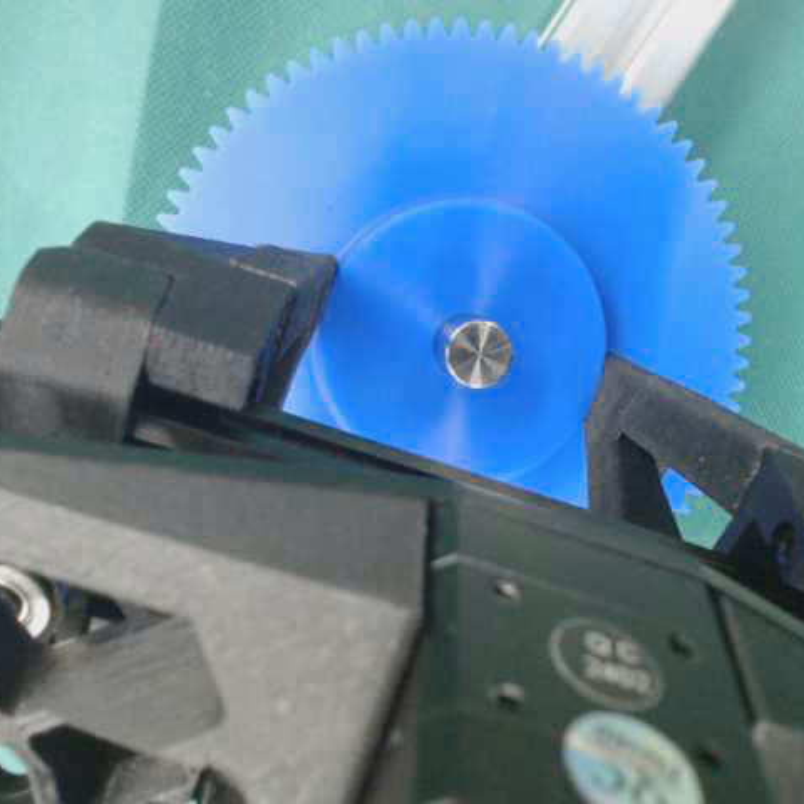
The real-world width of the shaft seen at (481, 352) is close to 1.1 cm.
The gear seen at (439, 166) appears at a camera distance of 17.3 cm.
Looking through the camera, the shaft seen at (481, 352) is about 17.7 cm away.
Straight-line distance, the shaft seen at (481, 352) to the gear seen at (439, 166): 3.0 cm.
